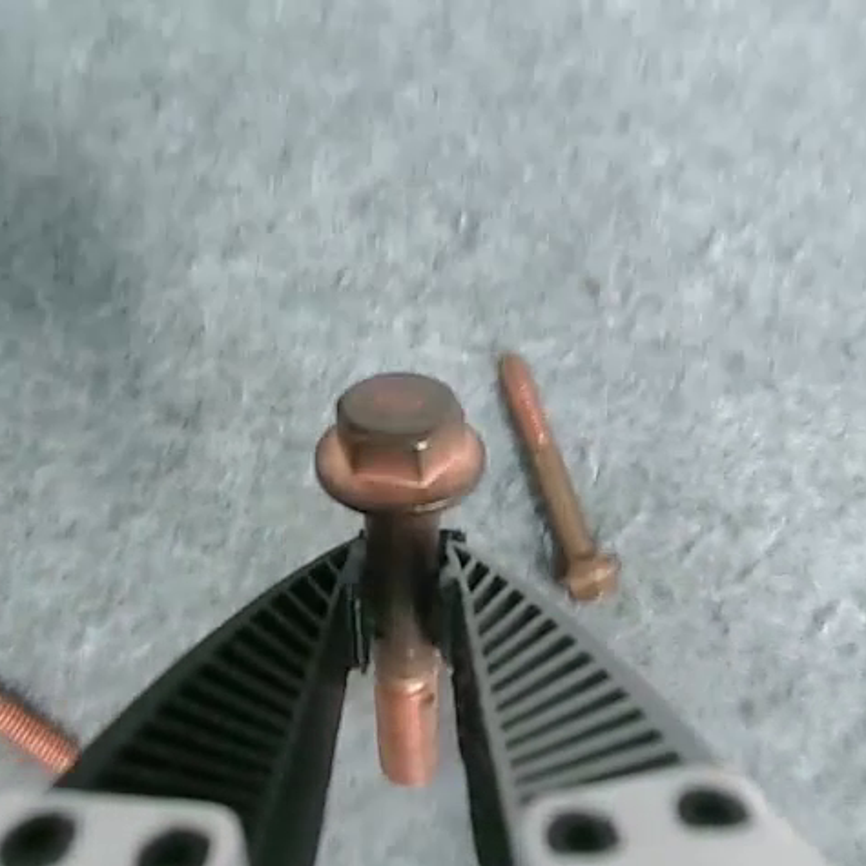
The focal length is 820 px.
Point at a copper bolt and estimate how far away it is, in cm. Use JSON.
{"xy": [587, 573], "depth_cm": 23.7}
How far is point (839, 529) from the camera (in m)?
0.268
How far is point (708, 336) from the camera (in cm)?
26.7
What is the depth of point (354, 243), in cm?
24.9
